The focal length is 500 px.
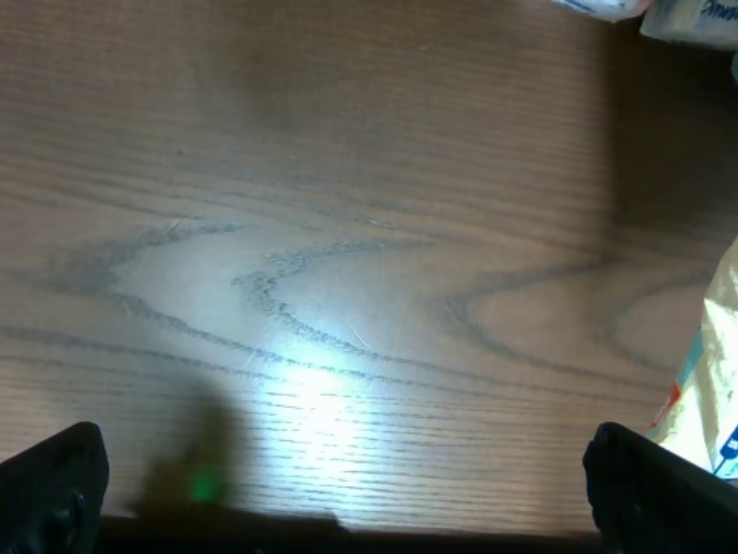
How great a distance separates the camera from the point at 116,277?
0.252 m

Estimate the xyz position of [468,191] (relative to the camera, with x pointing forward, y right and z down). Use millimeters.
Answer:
(271, 53, -46)

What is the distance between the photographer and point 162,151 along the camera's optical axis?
0.239m

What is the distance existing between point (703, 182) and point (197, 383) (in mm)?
309

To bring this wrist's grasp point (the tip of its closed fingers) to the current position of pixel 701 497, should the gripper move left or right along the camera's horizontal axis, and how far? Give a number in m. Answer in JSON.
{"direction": "right", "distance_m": 0.051}

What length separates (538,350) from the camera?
1.004ft

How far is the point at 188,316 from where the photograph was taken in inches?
10.40

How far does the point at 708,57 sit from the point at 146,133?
293 millimetres

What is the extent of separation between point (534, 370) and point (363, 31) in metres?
0.214

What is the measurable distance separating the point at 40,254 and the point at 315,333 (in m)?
0.148

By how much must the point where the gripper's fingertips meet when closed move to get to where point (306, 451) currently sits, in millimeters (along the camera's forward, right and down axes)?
(203, -31, 71)

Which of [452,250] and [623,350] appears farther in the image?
[623,350]

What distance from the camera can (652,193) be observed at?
0.289 metres

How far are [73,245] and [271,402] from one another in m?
0.135

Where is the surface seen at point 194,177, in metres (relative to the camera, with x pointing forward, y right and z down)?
(0.245, -0.088, -0.050)

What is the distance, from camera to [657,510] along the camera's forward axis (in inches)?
2.89

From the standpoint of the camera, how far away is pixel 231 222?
254mm

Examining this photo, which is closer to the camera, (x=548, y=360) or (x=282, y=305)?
(x=282, y=305)

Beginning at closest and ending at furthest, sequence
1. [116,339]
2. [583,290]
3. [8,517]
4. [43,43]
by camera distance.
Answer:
[8,517]
[43,43]
[116,339]
[583,290]

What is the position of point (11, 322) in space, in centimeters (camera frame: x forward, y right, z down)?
(25.0, -18.8, 2.4)

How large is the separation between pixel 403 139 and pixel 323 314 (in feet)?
0.337

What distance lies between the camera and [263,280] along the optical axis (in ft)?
0.871

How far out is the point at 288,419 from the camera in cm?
29.0

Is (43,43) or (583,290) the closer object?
(43,43)

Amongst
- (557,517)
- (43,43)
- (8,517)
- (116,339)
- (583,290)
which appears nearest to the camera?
(8,517)

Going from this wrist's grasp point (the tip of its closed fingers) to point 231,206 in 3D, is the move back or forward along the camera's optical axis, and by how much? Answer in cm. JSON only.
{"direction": "forward", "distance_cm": 15.7}

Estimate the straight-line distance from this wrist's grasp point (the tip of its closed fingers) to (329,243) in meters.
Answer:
0.179
